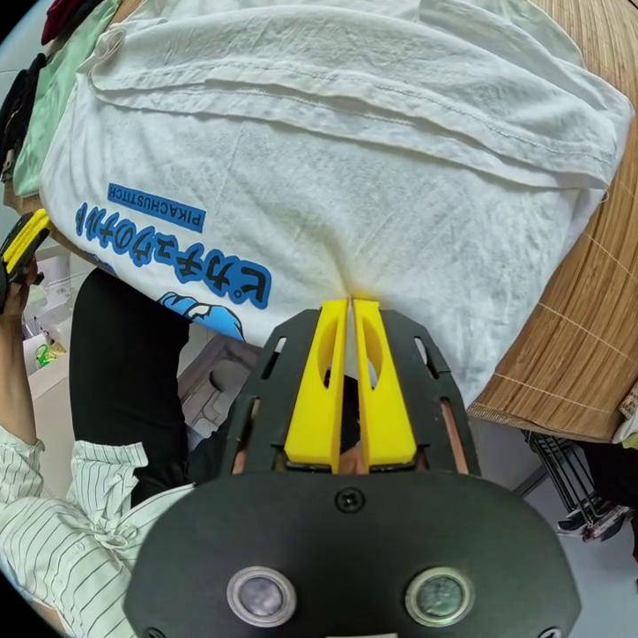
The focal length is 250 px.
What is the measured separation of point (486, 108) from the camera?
0.377ft

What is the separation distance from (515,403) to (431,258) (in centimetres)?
19.6

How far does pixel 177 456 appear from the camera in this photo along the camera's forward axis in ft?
1.417

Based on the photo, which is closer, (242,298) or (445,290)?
(445,290)

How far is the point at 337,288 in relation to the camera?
7.76 inches

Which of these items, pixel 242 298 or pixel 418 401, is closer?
pixel 418 401

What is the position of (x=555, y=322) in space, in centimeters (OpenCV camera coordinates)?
(23.1, 0.5, 17.2)

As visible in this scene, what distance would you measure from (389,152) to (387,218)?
0.168 ft

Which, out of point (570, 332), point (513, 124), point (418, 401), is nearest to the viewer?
point (418, 401)

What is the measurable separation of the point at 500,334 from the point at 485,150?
0.474 ft

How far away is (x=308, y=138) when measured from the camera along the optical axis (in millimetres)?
164

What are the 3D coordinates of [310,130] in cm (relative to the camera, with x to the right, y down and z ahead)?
(-1.1, -14.7, 16.2)

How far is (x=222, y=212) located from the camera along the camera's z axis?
201 millimetres

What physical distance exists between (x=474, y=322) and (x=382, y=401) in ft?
0.470

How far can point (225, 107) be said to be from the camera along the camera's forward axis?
165 millimetres

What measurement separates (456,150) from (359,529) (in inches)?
8.38

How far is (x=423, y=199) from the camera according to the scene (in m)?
0.157

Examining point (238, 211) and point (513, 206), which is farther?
point (238, 211)

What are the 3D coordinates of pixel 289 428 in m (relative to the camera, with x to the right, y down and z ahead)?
(-0.009, 0.031, 0.067)

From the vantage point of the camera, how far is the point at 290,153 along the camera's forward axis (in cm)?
17.2

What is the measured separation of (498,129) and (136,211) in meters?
0.360

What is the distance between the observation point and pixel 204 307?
22.9 centimetres

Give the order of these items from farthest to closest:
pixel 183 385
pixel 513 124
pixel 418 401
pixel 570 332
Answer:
pixel 183 385, pixel 570 332, pixel 513 124, pixel 418 401
